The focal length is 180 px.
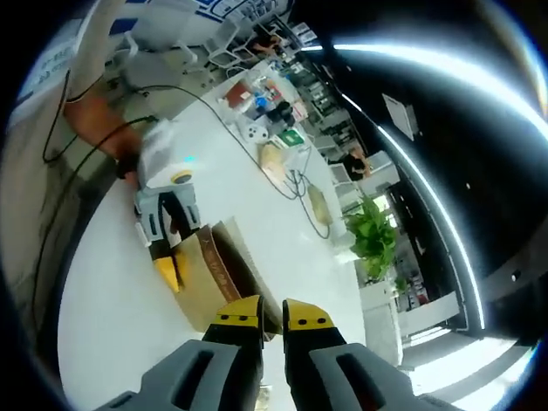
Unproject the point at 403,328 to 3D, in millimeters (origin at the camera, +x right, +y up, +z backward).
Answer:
(3200, -3054, -2998)

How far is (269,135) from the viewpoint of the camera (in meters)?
0.678

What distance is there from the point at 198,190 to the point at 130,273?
215mm

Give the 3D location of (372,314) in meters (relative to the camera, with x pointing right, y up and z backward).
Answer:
(0.588, -0.657, -0.865)

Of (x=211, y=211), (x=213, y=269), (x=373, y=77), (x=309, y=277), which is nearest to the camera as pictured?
(x=213, y=269)

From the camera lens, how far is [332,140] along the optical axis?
240.2cm

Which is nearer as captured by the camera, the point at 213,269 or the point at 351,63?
the point at 213,269

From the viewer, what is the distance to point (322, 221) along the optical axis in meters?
0.857

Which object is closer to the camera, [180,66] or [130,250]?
[130,250]

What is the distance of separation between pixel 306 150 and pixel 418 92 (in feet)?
9.497

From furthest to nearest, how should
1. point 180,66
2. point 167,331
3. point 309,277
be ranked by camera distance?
point 180,66 → point 309,277 → point 167,331

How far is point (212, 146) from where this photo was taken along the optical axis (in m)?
0.452

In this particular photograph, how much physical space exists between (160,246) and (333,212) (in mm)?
1062

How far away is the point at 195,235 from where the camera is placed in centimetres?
16.8

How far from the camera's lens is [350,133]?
18.157 feet

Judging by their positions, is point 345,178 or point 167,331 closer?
point 167,331

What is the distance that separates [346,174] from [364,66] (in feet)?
9.496

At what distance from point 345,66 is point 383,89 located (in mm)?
1638

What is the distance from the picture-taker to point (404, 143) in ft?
11.679

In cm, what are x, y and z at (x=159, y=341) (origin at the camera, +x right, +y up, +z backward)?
(-15.6, -18.0, -16.2)

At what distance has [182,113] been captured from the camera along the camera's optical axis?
402 millimetres

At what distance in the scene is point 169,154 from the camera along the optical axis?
170 millimetres

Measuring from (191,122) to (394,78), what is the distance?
387.9cm
